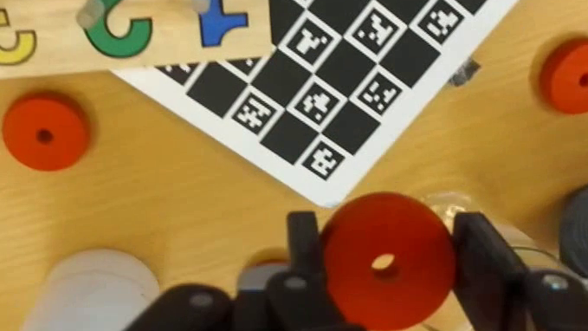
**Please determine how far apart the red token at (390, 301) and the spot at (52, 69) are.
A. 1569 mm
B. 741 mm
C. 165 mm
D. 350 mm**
C. 165 mm

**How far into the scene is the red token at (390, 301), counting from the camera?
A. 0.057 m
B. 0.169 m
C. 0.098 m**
B. 0.169 m

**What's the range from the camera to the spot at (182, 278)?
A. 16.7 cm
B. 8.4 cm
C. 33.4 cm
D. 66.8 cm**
C. 33.4 cm

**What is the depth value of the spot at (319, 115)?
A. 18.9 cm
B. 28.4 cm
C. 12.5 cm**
B. 28.4 cm

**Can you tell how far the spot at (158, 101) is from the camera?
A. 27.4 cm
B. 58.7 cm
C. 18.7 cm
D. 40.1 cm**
A. 27.4 cm

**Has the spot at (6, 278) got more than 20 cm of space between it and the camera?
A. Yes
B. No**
A. Yes

